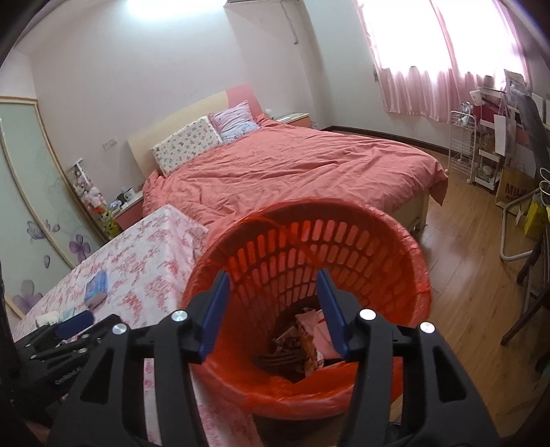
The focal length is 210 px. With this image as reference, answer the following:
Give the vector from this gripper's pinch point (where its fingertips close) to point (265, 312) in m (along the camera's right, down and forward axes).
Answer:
(-0.017, 0.130, 0.251)

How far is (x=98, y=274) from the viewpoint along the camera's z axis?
29.3cm

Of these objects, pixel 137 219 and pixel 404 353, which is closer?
pixel 404 353

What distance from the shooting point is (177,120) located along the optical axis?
1882 mm

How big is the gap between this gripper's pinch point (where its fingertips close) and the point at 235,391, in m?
0.11

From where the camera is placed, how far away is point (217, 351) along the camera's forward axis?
0.20 meters

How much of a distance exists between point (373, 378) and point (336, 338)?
31 mm

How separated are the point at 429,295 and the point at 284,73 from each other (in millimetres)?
2959

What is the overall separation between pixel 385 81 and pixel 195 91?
2.12 meters

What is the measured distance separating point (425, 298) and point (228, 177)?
127.4 cm

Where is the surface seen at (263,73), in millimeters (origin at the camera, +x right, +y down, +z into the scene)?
(-134, -1893, 2154)

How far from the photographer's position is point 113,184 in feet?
6.05

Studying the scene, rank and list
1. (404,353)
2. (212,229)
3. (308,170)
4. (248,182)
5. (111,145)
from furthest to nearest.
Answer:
(111,145) > (248,182) > (308,170) > (212,229) > (404,353)

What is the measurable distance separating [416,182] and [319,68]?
264.9 cm

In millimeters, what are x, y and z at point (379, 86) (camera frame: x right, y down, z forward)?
(1207, -1580, 1805)

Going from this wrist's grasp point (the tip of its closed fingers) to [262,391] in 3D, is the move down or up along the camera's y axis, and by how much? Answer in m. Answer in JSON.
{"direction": "down", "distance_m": 0.105}

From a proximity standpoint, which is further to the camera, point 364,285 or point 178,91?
point 178,91

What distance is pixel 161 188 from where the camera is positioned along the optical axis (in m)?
1.55

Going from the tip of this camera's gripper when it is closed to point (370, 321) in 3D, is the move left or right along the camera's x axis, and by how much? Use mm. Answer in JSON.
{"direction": "right", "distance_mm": 37}

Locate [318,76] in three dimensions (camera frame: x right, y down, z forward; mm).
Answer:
(649, -2157, 2481)

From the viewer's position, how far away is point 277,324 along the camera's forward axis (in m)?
0.40

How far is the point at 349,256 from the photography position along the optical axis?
32.7cm

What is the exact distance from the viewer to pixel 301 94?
2.52m

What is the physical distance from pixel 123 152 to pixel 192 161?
883 millimetres

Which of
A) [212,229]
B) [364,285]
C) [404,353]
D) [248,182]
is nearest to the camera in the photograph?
[404,353]

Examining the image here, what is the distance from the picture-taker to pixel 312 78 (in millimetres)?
2460

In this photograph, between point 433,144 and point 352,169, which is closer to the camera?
point 352,169
